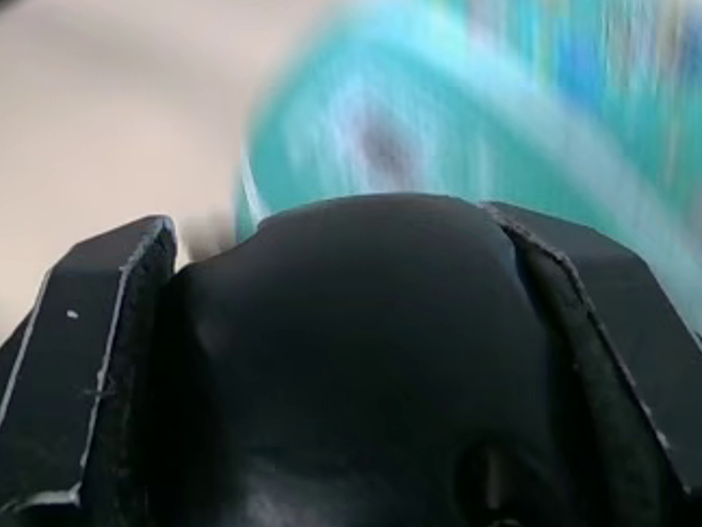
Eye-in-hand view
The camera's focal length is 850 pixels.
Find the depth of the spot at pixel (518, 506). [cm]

6.8 cm.

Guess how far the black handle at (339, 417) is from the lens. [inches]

2.6 in.

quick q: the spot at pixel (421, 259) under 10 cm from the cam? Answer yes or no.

Yes.

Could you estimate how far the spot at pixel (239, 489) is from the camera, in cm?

6.5 cm.

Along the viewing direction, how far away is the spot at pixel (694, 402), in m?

0.065 m.

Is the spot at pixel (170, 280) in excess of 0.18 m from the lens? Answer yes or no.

No.

